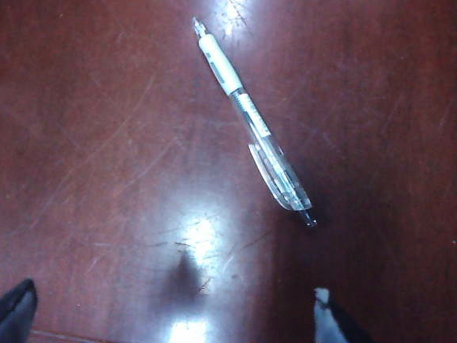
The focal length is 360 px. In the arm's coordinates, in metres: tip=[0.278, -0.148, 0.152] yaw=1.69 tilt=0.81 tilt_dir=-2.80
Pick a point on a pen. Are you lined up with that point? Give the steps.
Pen: at (277, 172)
Spot straight below the gripper: (232, 277)
Gap right in the image: about 0.025 m
Gap up in the image: about 0.056 m
Image right, in the arm's axes = (cos(yaw), sin(yaw)) = (cos(1.69), sin(1.69)) = (-0.119, 0.993)
Image up, in the arm's axes = (-sin(yaw), cos(yaw)) = (-0.993, -0.119)
Move = gap right * image right + gap up * image up = 0.025 * (-0.119, 0.993) + 0.056 * (-0.993, -0.119) = (-0.059, 0.018) m
New position = tip + move = (0.278, -0.148) + (-0.059, 0.018) = (0.219, -0.130) m
Length of the move = sqrt((-0.059)^2 + 0.018^2) = 0.062 m
Lined up (within 0.02 m)? 0.062 >= 0.02, so no
